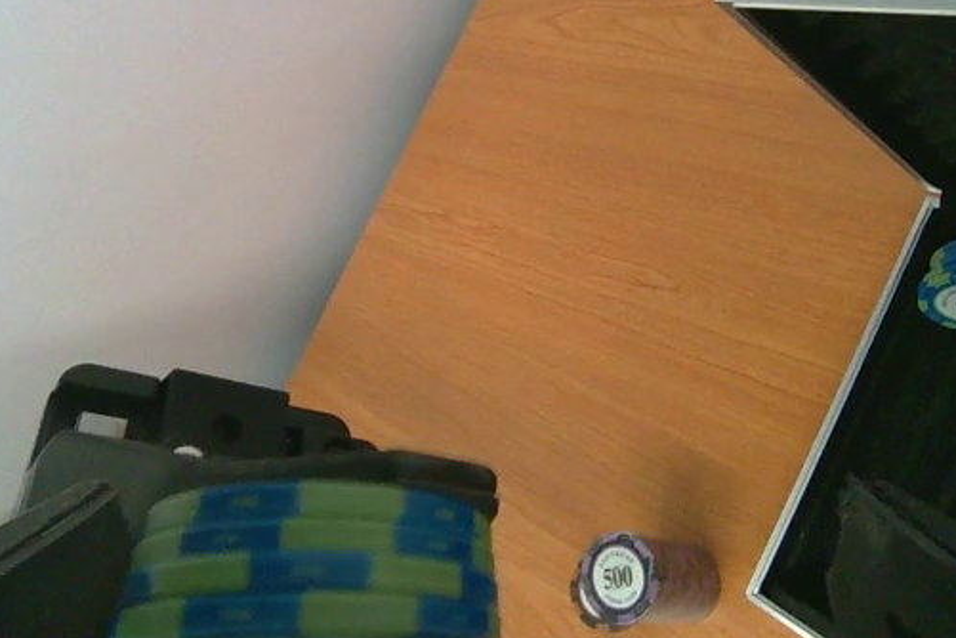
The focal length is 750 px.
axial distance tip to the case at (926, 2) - 10.8 cm
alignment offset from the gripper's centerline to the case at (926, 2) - 10.0 cm to the right, 5.0 cm up
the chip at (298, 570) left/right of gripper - left
